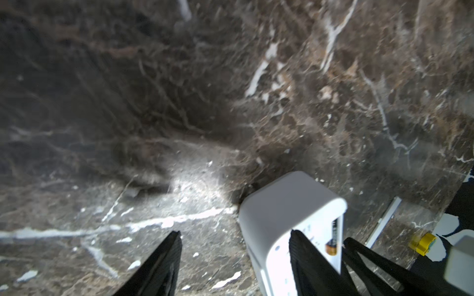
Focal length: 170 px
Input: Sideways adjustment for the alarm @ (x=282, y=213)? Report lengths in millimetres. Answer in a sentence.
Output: The side offset from the fingertips to the alarm @ (x=282, y=213) works out to 35 mm right.
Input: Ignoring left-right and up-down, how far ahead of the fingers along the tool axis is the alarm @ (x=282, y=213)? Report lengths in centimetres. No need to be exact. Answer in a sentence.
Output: Ignoring sideways offset, the alarm @ (x=282, y=213) is ahead of the fingertips along the approach axis by 2 cm.
